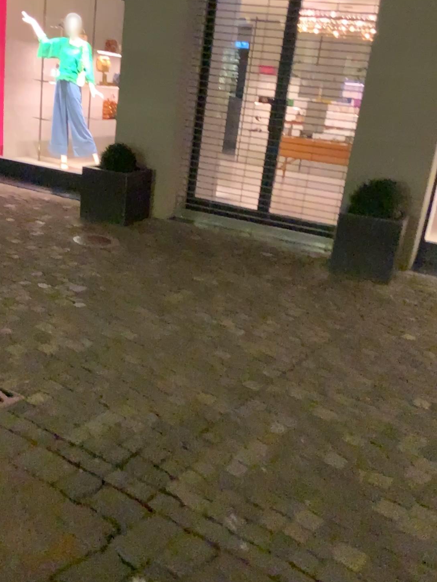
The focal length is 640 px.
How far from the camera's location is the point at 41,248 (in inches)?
191

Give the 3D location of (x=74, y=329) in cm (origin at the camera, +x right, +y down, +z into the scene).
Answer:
(-81, 22, 355)

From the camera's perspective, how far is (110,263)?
4.69 metres

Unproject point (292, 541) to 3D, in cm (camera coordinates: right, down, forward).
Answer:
(24, 82, 213)

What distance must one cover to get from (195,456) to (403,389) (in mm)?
1317

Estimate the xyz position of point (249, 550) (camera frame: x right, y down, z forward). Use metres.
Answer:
(0.10, 0.82, 2.06)

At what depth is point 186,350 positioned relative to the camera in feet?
11.4

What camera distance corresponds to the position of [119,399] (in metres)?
2.89

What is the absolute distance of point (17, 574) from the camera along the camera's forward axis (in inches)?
70.9

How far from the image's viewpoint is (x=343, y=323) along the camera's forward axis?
417 cm

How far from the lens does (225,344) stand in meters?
3.61

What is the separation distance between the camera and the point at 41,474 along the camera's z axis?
2.27m

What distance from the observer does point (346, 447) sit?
2722mm

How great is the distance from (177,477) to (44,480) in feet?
1.58
